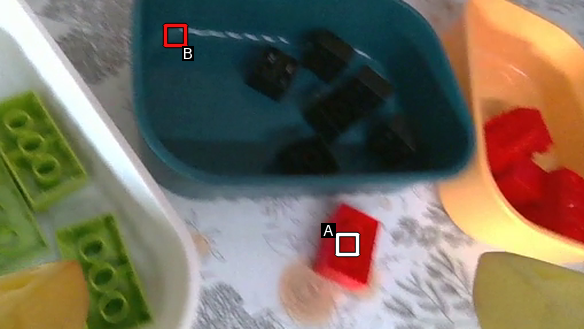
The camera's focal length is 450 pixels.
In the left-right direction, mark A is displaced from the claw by 48 millimetres to the right.
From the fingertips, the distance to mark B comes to 276 millimetres.
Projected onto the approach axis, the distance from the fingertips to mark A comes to 159 millimetres.
